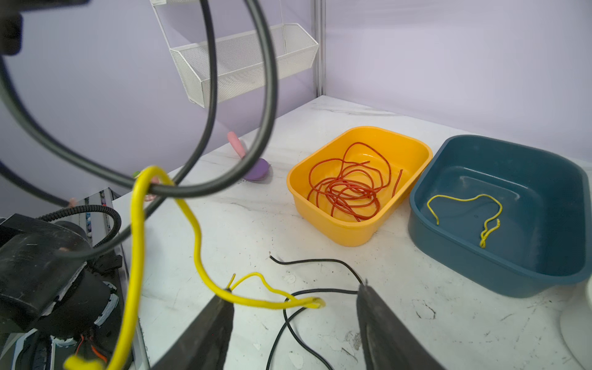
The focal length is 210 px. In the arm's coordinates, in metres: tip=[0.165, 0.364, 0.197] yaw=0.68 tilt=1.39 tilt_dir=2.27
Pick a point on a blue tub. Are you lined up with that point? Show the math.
Blue tub: pixel (537, 253)
Going straight down, the gripper lands: below the image
Error right in the image ≈ 0.302 m
Error up in the image ≈ 0.112 m
Image right, in the arm's axes = (cos(yaw), sin(yaw)) = (cos(0.68), sin(0.68)) = (0.778, 0.629)
Image up, in the arm's axes = (-sin(yaw), cos(yaw)) = (-0.629, 0.778)
Move = error right · image right + error up · image up = 0.302 · (0.778, 0.629) + 0.112 · (-0.629, 0.778) = (0.165, 0.277) m
New position = tip + move = (0.165, 0.364) + (0.165, 0.277) = (0.330, 0.641) m
Length of the move = √(0.165² + 0.277²) = 0.322 m
Lined up (within 0.02 m)? 0.322 ≥ 0.02, so no
